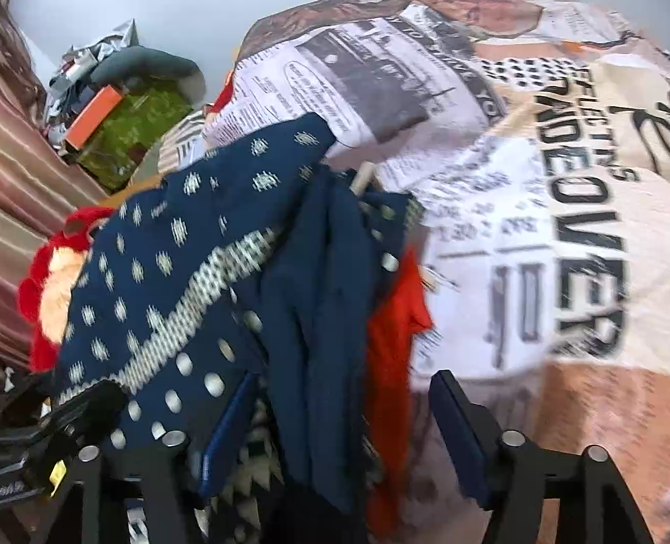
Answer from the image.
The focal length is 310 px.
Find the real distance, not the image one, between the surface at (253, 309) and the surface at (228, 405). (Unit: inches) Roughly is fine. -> 2 inches
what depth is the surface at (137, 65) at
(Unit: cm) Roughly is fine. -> 87 centimetres
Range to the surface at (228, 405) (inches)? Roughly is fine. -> 3 inches
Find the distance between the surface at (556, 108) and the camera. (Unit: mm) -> 195 millimetres
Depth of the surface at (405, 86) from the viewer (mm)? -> 246 millimetres
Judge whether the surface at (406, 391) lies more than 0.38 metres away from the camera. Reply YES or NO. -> NO
